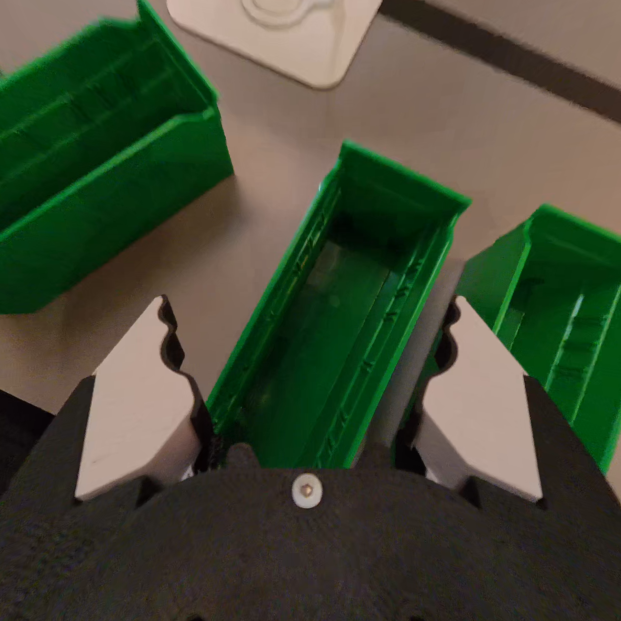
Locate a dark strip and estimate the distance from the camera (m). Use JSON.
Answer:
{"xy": [504, 57], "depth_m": 0.315}

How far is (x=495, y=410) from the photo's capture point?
0.069m

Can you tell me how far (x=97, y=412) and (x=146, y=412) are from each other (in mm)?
13

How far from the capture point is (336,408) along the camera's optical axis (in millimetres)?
233

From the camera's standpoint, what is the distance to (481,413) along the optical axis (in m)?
0.068

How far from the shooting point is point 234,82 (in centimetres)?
30.5

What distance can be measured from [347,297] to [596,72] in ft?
1.347

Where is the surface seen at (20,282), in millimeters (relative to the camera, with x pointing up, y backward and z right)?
(25, -226, -251)

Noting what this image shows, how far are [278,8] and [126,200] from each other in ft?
0.964

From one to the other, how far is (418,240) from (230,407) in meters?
0.226

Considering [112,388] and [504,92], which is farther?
[504,92]

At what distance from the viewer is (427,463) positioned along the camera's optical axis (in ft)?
0.230

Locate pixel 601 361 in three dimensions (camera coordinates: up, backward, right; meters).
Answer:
(-0.039, -0.202, 0.225)

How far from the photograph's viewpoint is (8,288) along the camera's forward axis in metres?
0.224

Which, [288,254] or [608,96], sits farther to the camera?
[608,96]

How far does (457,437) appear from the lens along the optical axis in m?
0.063

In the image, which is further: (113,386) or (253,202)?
(253,202)

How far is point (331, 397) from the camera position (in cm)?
26.3
